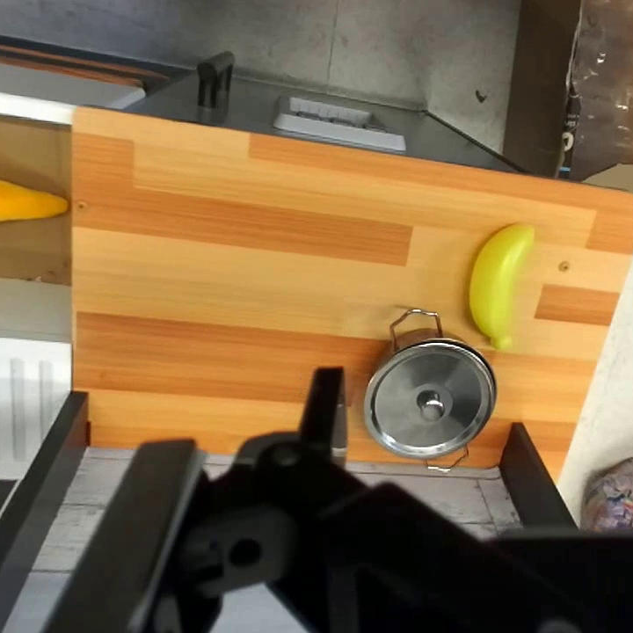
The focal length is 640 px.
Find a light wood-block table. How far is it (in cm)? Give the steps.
Location: (238, 290)
Edge pixels: (71, 272), (600, 353)
Span in the image = √((600 − 71)² + (353 − 272)²) = 535 px
Physical span ≈ 40.1 cm
Distance = focal length × physical span ÷ span in the image = 640 × 40.1 ÷ 535 = 48.0 cm
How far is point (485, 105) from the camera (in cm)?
101.5
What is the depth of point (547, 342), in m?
0.519
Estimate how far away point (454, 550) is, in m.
0.083
